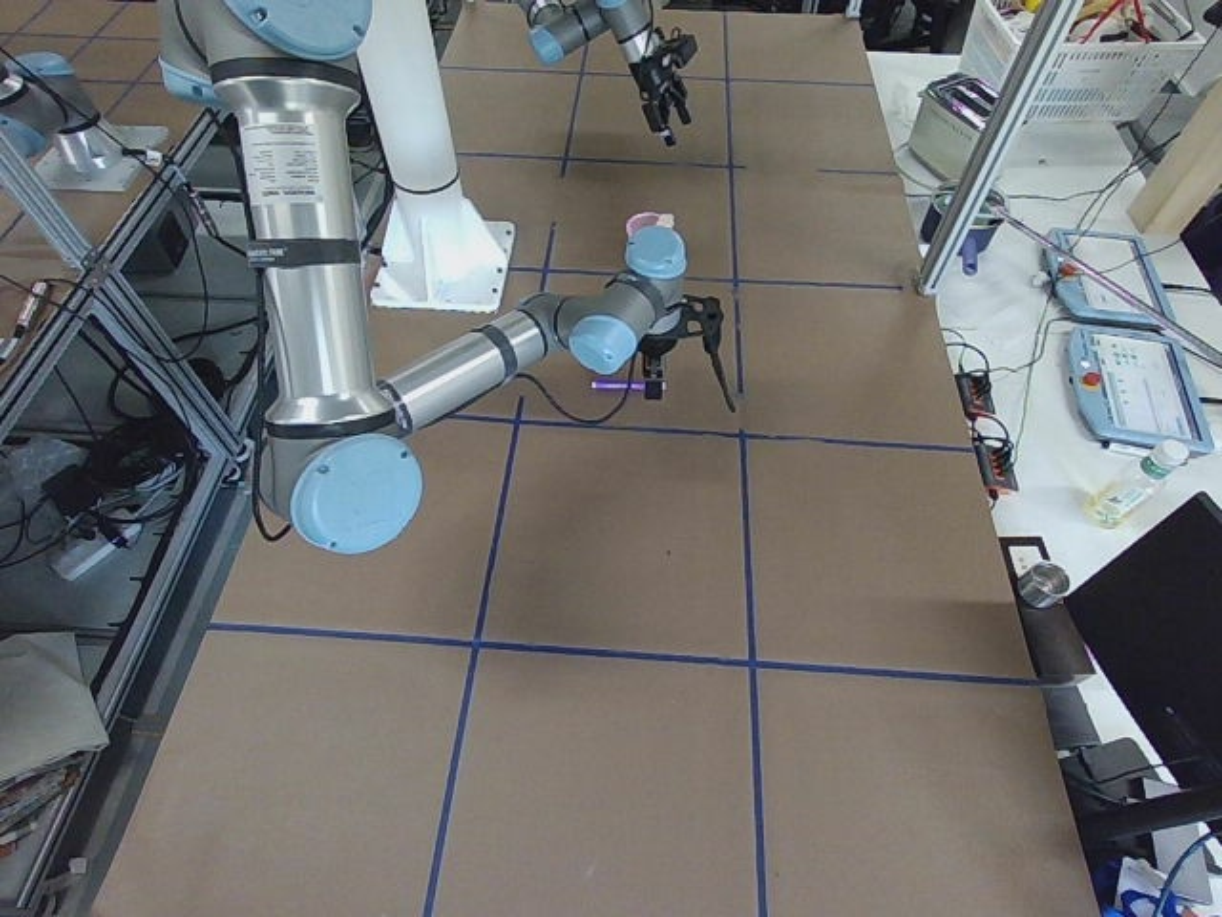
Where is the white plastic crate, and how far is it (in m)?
(1112, 54), 1.831 m
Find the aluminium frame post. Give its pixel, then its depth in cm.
(1045, 44), 102.9 cm
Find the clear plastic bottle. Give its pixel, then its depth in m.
(1112, 503), 1.208 m
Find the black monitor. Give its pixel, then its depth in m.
(1150, 621), 0.858 m
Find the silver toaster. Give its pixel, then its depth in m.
(953, 111), 1.750 m
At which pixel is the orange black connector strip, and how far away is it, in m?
(997, 459), 1.281 m
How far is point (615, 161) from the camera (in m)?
1.710
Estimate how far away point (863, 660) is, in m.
1.009
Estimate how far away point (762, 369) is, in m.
1.324
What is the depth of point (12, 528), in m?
1.955
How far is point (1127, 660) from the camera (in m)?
0.910
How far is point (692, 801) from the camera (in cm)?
90.8
